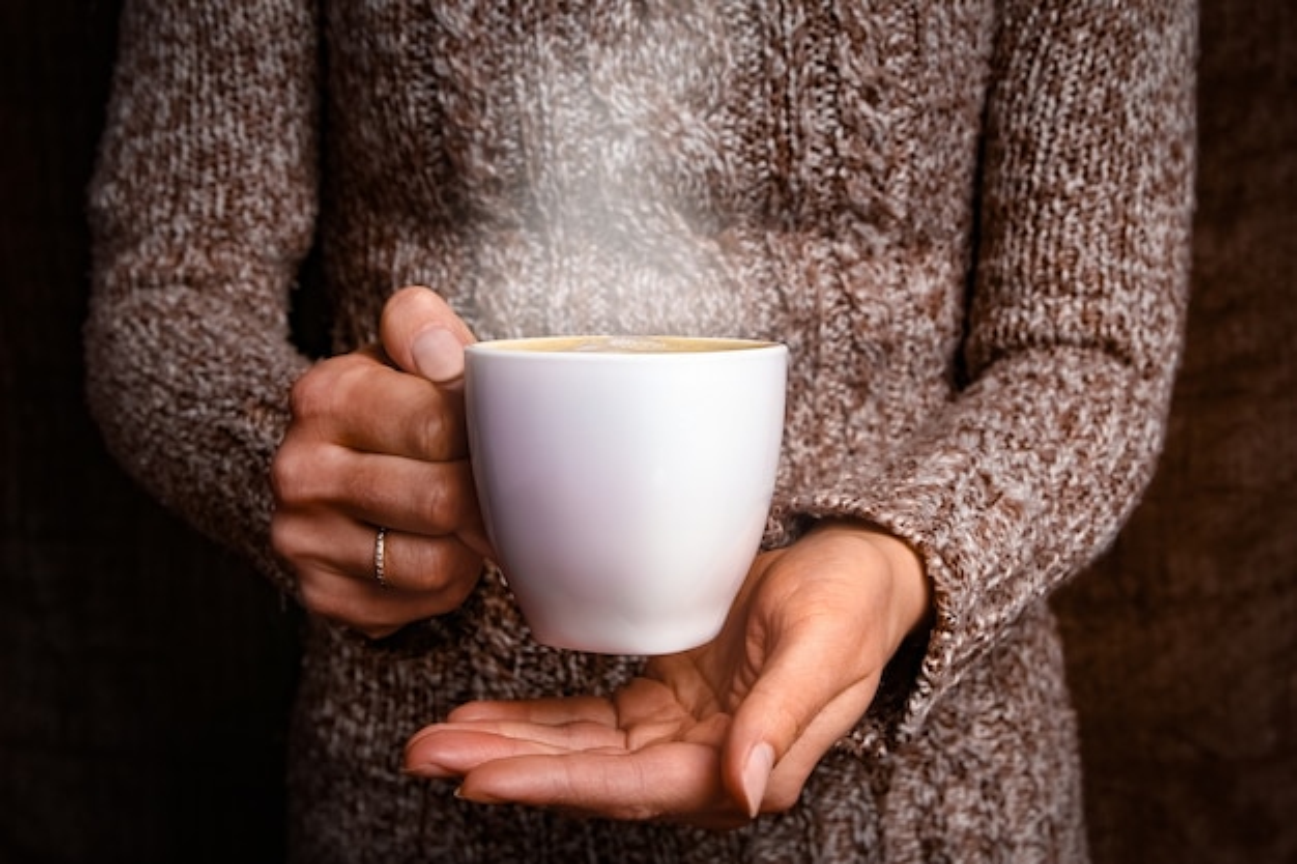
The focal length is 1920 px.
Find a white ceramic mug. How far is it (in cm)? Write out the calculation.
Pixel: (626, 481)
Edges: (622, 336), (626, 651)
Size in the image = sqrt((626 - 622)^2 + (651 - 336)^2) = 315 px
Physical size: about 8.6 cm
Depth = focal length * physical size / size in the image = 1920 * 8.6 / 315 = 52.4 cm
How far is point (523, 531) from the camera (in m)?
0.54
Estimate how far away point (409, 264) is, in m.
0.72
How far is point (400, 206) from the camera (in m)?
0.72
